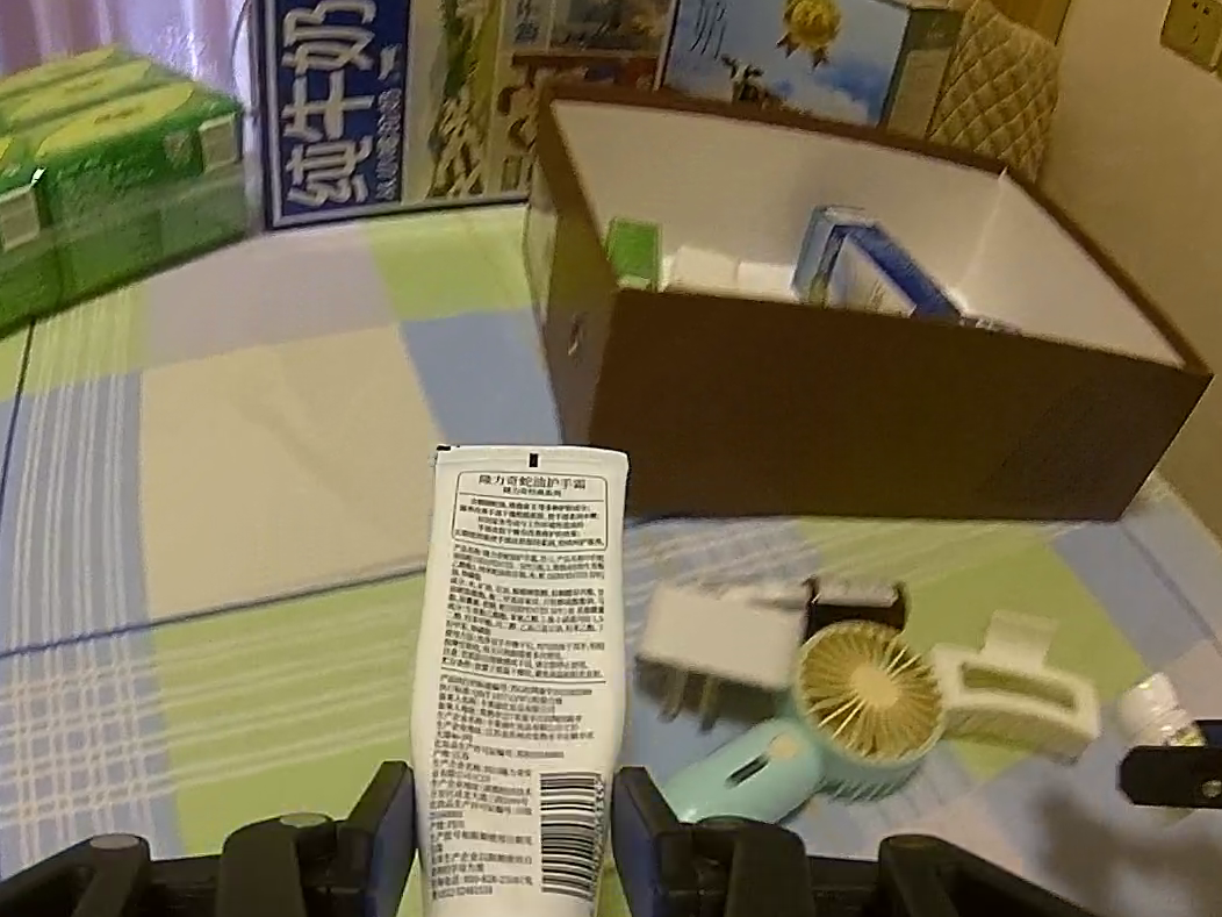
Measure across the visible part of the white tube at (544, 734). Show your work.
Physical size ≈ 3.9 cm
Endpoints: (412, 730), (622, 737)
Size in the image = sqrt((622 - 412)^2 + (737 - 730)^2) = 210 px
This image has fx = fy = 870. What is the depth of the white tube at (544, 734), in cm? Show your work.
Distance from the camera = focal length * physical size / size in the image = 870 * 3.9 / 210 = 16.2 cm
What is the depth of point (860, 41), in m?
0.489
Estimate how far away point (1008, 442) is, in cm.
37.1
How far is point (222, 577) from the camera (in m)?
0.348
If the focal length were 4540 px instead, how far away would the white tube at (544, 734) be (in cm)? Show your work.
Distance from the camera = focal length * physical size / size in the image = 4540 * 3.9 / 210 = 84.3 cm
